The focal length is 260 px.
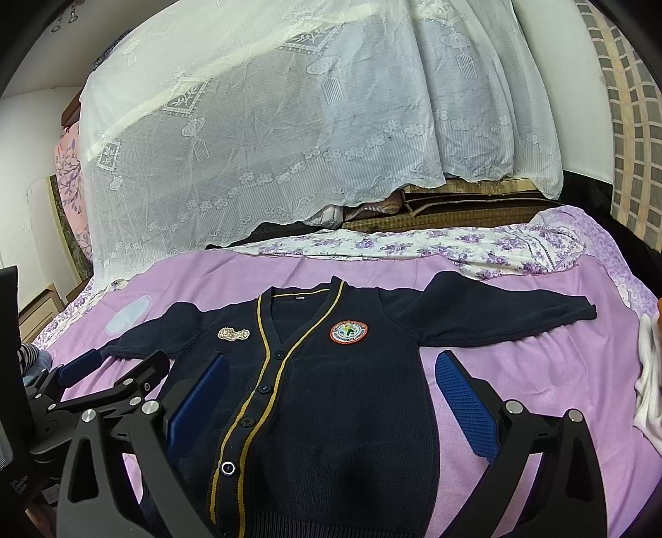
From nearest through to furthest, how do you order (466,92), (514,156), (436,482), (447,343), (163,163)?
(436,482) → (447,343) → (466,92) → (514,156) → (163,163)

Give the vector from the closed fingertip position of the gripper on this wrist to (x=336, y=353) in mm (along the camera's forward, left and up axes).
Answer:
(178, -3, -52)

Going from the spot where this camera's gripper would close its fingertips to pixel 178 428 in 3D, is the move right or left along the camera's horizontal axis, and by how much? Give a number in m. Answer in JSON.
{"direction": "left", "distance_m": 0.053}

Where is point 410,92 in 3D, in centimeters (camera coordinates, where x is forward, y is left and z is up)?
(48.8, -19.4, 47.4)

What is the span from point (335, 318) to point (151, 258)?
0.866 m

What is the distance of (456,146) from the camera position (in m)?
0.534

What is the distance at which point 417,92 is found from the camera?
0.480 m

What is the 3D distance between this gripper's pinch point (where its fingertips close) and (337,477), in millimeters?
130

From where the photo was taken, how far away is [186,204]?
74.9cm

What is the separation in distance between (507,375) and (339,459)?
19.7 cm

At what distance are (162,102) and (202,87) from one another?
0.175 meters

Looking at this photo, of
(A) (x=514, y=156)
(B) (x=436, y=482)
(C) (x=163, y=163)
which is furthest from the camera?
(C) (x=163, y=163)

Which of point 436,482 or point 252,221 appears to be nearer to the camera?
point 436,482

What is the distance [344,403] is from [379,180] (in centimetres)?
56.3

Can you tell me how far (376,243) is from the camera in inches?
20.97

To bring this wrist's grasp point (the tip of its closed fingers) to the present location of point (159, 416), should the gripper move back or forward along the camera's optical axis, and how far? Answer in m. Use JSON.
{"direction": "back", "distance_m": 0.067}

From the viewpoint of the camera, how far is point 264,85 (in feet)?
1.839

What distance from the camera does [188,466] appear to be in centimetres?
17.2

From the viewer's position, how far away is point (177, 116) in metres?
0.600

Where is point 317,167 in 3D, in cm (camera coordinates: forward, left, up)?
(65.6, 4.3, 31.5)

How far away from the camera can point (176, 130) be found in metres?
0.623

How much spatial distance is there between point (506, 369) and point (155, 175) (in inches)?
41.99

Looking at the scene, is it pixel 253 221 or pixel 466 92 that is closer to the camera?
pixel 466 92

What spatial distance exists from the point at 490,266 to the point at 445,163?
329 mm

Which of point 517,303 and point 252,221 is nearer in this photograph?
point 517,303

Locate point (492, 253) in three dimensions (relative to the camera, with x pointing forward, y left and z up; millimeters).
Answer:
(403, -295, 53)

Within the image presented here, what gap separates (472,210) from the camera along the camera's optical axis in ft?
2.016
